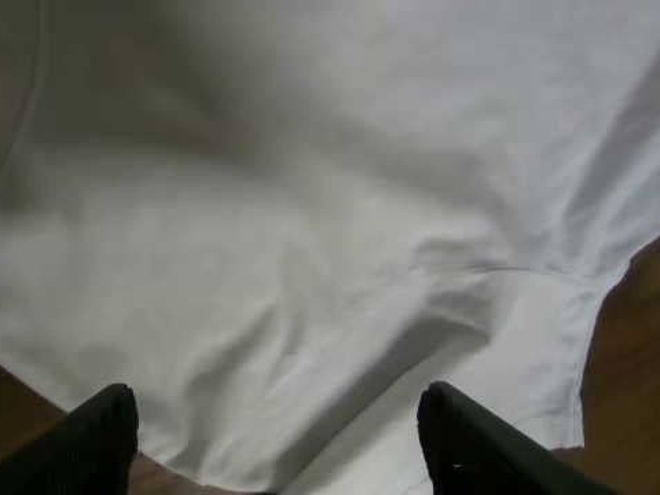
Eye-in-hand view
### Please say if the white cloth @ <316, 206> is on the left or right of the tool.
right

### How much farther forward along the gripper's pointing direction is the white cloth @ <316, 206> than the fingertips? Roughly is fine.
about 9 centimeters

